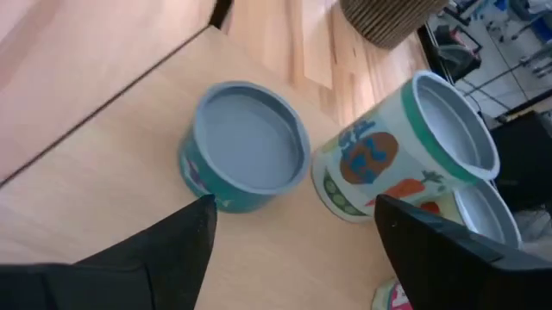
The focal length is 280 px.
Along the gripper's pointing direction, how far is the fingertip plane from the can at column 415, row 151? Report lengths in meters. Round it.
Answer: 0.03
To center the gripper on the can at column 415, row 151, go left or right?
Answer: right
